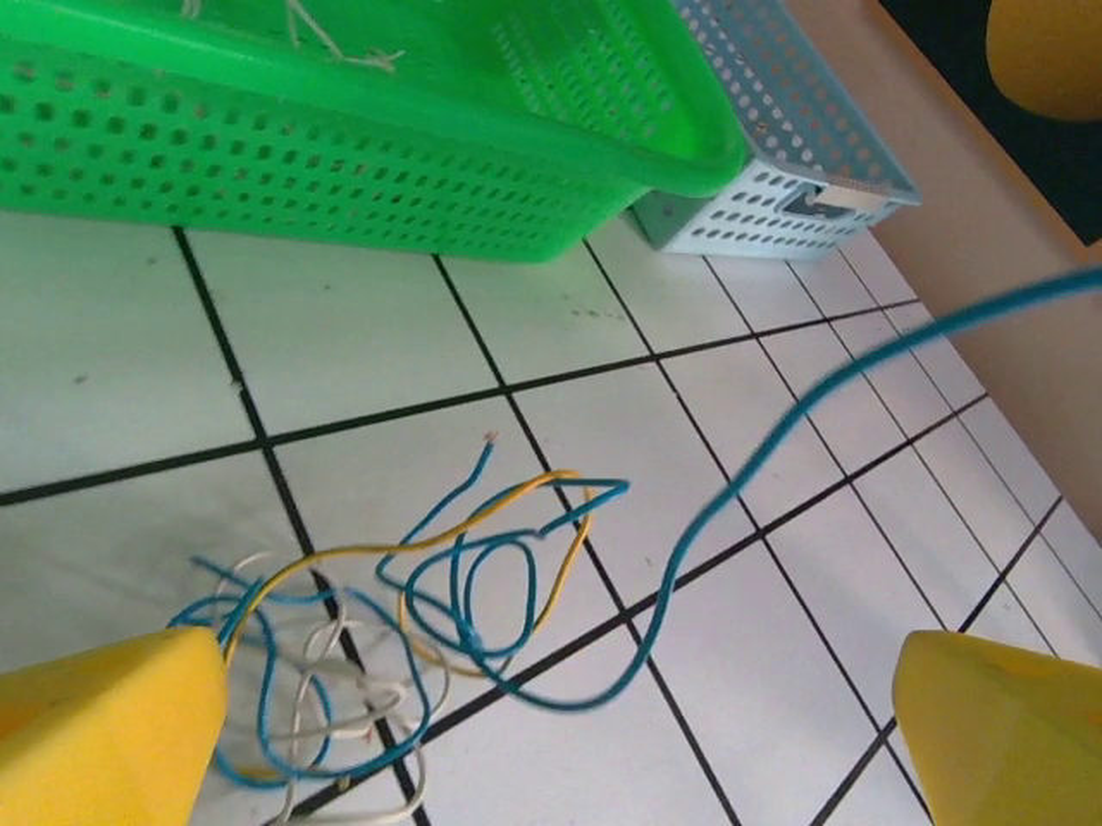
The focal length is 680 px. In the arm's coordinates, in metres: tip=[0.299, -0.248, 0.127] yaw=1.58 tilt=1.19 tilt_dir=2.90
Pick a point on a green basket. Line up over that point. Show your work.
Green basket: at (346, 154)
Where the gripper would land: (311, 786)
Gap right in the picture ≈ -0.044 m (as if seen from straight overhead; perspective puts the point's pixel right of the landing spot)
Gap up in the picture ≈ 0.156 m
Picture right, in the arm's axes = (cos(yaw), sin(yaw)) = (cos(1.58), sin(1.58)) = (-0.009, 1.000)
Picture up, in the arm's axes = (-sin(yaw), cos(yaw)) = (-1.000, -0.009)
Move = gap right × picture right + gap up × picture up = -0.044 × (-0.009, 1.000) + 0.156 × (-1.000, -0.009) = (-0.156, -0.045) m
Target = tip + move = (0.299, -0.248) + (-0.156, -0.045) = (0.143, -0.293) m
Distance to move = √((-0.156)² + (-0.045)²) = 0.162 m
Lined up already (within 0.02 m)? 0.162 ≥ 0.02, so no
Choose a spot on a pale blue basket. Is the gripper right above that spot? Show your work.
Pale blue basket: at (775, 207)
Where the gripper would land: (311, 786)
Gap right in the picture ≈ 0.185 m
Gap up in the picture ≈ 0.306 m
Picture right, in the arm's axes = (cos(yaw), sin(yaw)) = (cos(1.58), sin(1.58)) = (-0.009, 1.000)
Picture up, in the arm's axes = (-sin(yaw), cos(yaw)) = (-1.000, -0.009)
Move = gap right × picture right + gap up × picture up = 0.185 × (-0.009, 1.000) + 0.306 × (-1.000, -0.009) = (-0.308, 0.182) m
Target = tip + move = (0.299, -0.248) + (-0.308, 0.182) = (-0.009, -0.066) m
Distance to move = √((-0.308)² + 0.182²) = 0.358 m
Lined up (within 0.02 m)? 0.358 ≥ 0.02, so no
